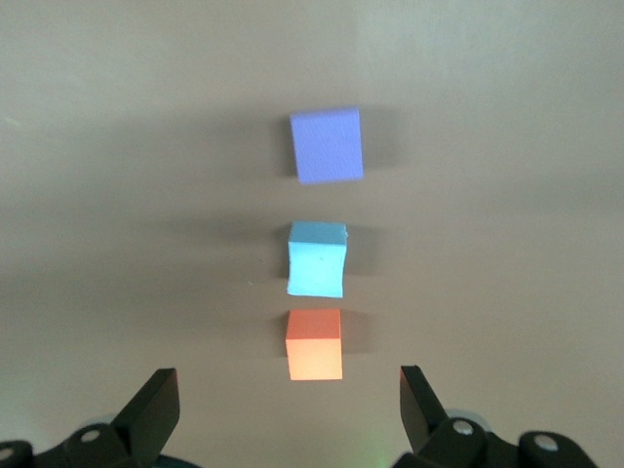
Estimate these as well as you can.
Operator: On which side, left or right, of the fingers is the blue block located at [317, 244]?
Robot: right
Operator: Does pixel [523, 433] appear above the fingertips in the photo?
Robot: no
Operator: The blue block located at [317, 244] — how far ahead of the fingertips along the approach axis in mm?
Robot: 236 mm
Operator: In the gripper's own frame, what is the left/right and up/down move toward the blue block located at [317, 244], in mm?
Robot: 16 mm to the right, 24 mm up
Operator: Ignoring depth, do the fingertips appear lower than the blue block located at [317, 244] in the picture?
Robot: yes
